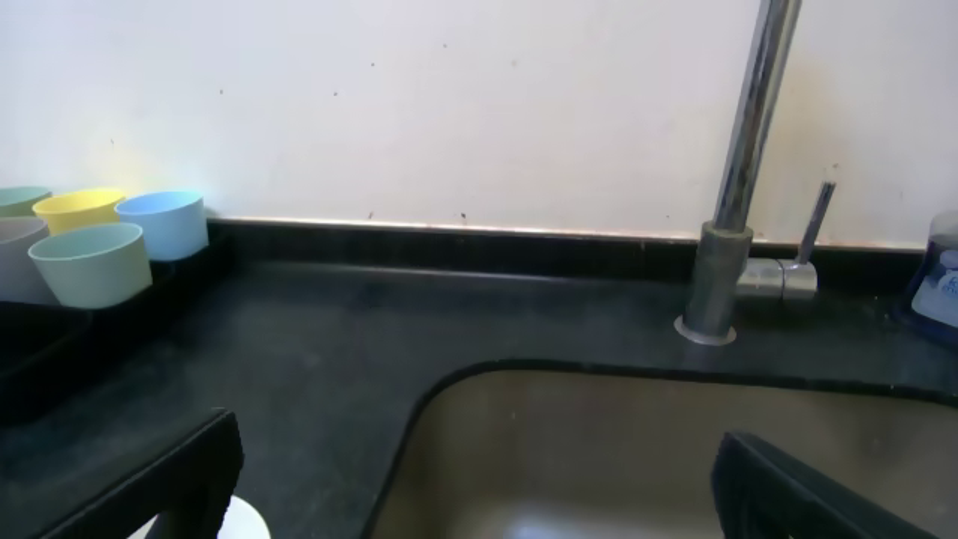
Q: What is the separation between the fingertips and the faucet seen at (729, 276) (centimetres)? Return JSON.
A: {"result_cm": 33.9}
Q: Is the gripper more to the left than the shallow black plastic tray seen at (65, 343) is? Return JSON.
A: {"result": false}
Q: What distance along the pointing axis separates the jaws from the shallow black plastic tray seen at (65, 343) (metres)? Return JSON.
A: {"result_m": 0.203}
